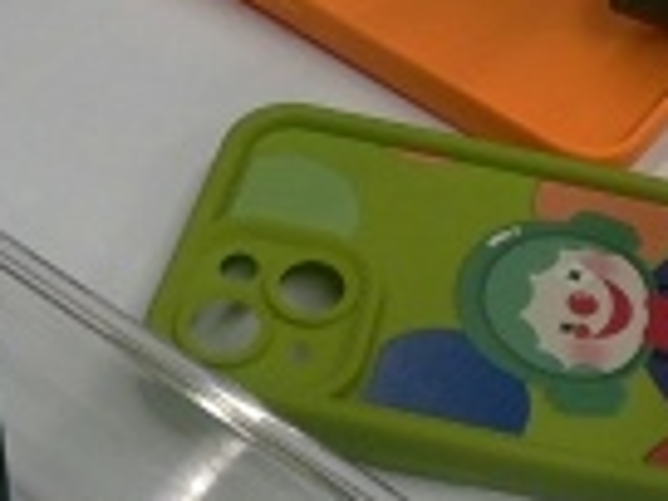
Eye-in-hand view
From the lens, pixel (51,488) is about 18.5 centimeters away.
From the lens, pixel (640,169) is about 24.1 centimeters away.
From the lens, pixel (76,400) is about 19.7 centimeters away.
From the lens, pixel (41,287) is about 21.2 centimeters away.
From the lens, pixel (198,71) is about 25.6 centimeters away.
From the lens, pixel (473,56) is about 26.1 centimeters away.
